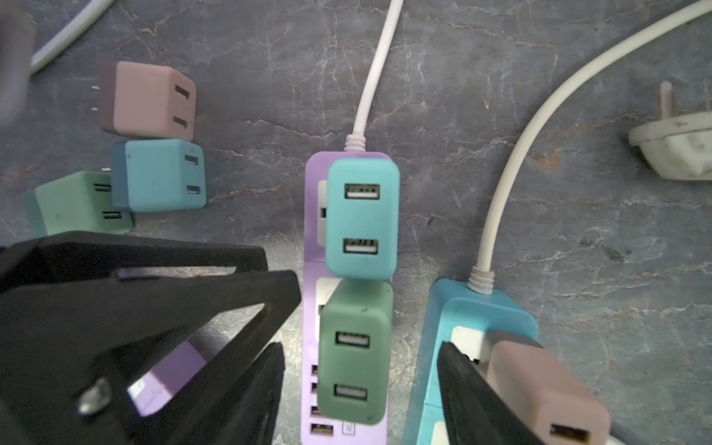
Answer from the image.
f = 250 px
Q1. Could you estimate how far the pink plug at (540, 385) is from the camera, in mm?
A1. I'd say 89 mm.

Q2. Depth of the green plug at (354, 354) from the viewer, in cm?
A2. Its depth is about 8.9 cm.

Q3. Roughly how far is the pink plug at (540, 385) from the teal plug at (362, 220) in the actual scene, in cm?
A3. About 8.4 cm, straight-line.

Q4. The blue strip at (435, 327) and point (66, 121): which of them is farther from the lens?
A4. That would be point (66, 121).

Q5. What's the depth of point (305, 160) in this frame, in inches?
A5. Roughly 6.6 in from the viewpoint.

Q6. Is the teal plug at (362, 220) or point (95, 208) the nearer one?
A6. It looks like the teal plug at (362, 220) is nearer.

